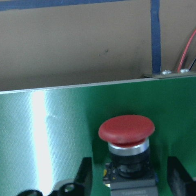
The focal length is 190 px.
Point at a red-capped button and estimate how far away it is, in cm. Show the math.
Pixel: (126, 130)
Edge pixels: (98, 130), (154, 130)
Apparent span = 154 - 98 = 56 px
Real span ≈ 4.0 cm
Depth = focal length · real span / apparent span = 190 · 4.0 / 56 = 13.6 cm
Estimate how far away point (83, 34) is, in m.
0.21
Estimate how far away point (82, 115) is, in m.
0.16
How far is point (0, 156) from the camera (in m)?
0.17
